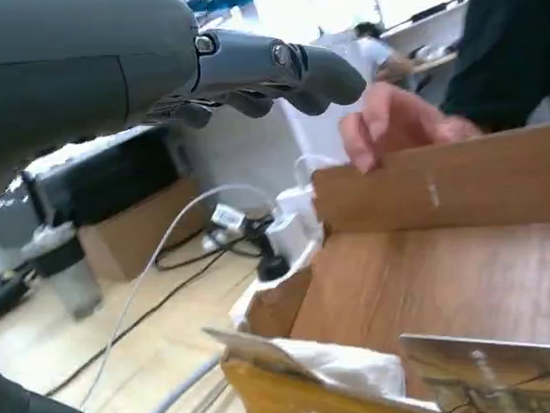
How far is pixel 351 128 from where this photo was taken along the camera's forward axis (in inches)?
11.53

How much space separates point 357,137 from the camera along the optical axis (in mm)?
288

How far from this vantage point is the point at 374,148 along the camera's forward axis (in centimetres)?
28.5

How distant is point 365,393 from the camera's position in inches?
7.12

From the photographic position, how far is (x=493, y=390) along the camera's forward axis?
0.448ft

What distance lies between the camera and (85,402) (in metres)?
0.38
